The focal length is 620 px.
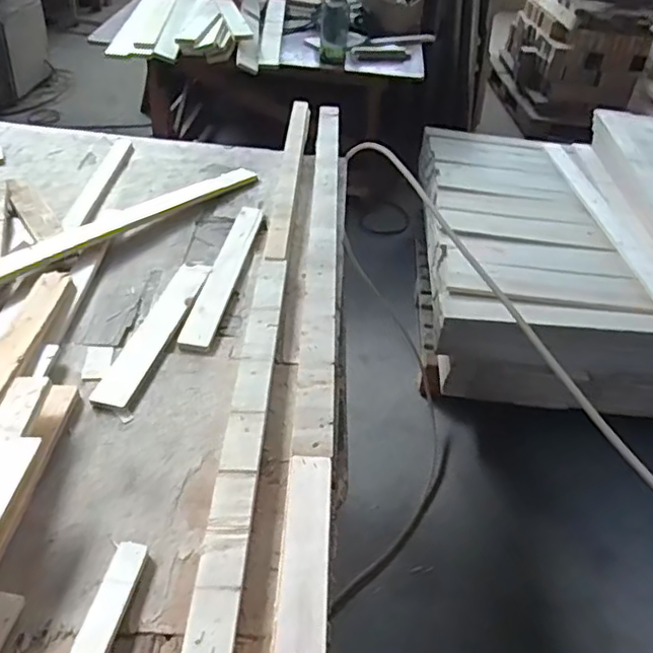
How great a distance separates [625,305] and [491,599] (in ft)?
2.548

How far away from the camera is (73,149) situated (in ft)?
4.807

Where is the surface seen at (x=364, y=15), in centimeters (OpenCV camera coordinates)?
(14.1, -114.9, 229.0)

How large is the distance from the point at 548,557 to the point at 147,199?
4.006ft

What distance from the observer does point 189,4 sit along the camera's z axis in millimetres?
2334

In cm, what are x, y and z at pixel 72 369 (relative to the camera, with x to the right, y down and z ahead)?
(-38.7, 6.6, 94.3)

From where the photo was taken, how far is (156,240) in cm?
122.8

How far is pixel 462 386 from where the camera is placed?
164.2 cm

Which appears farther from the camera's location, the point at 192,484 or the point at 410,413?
the point at 410,413

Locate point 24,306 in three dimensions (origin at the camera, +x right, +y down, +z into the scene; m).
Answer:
(-0.477, -0.031, 0.980)

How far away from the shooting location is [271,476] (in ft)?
2.746

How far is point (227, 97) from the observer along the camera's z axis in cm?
247.1

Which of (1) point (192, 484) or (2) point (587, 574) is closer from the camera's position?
(1) point (192, 484)

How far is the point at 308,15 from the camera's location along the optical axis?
244.4 centimetres

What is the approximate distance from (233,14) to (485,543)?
6.131 ft

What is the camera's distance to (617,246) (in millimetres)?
1707

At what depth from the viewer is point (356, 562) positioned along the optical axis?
1.411 m

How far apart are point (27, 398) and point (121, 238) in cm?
47.5

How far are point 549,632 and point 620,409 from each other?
634mm

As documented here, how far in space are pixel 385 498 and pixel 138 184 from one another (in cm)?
92.1

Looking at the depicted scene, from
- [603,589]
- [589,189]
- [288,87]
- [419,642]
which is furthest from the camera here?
[288,87]

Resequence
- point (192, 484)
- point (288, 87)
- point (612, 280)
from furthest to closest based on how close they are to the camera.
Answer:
point (288, 87)
point (612, 280)
point (192, 484)

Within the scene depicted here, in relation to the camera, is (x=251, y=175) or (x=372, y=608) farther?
(x=251, y=175)
